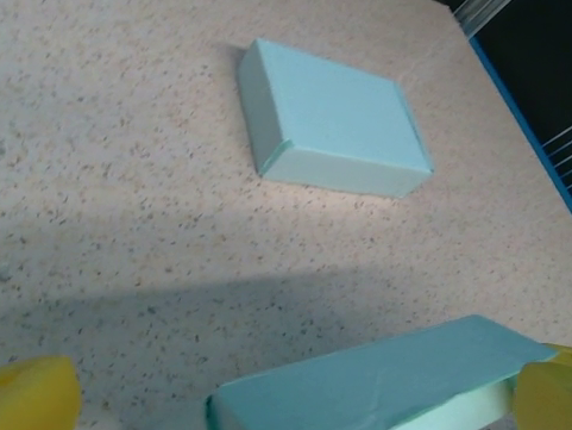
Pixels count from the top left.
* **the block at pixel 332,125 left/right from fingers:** 2.6cm right
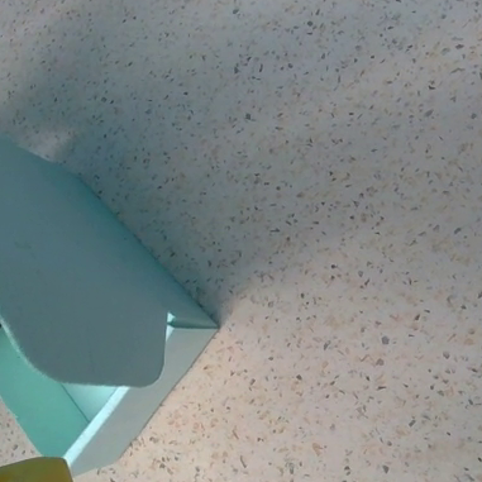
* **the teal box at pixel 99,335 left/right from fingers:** 8.1cm left
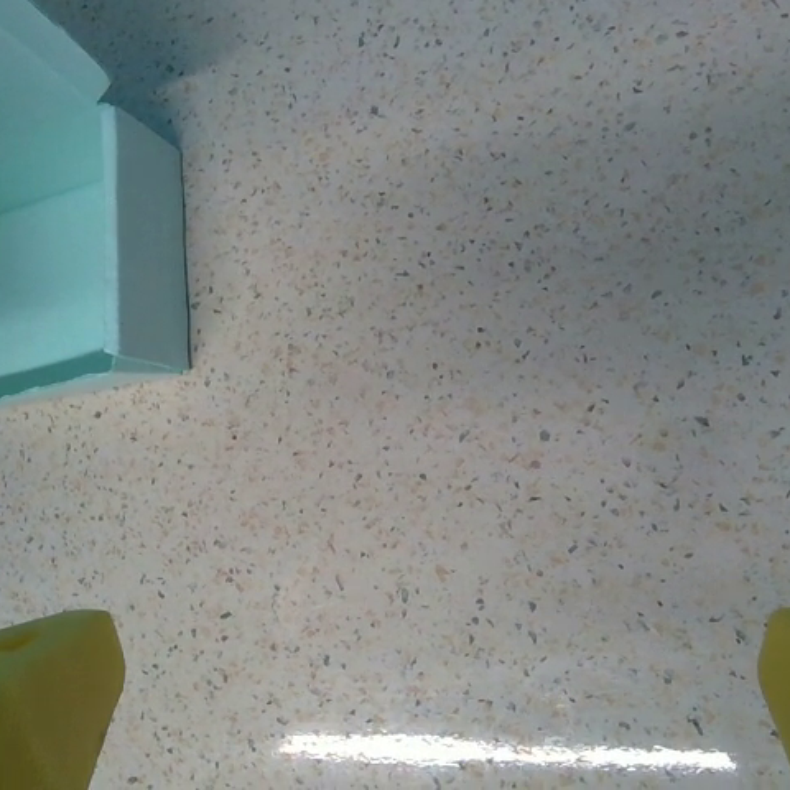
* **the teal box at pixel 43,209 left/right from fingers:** 19.3cm left
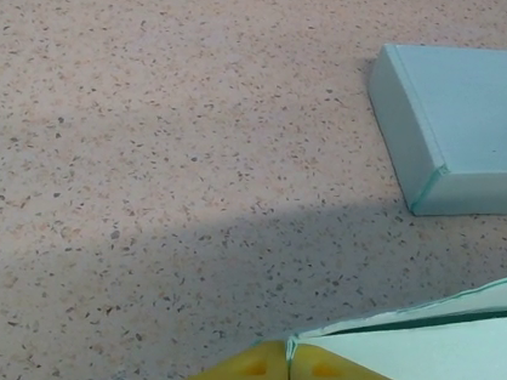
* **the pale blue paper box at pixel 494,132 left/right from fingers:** 11.3cm right
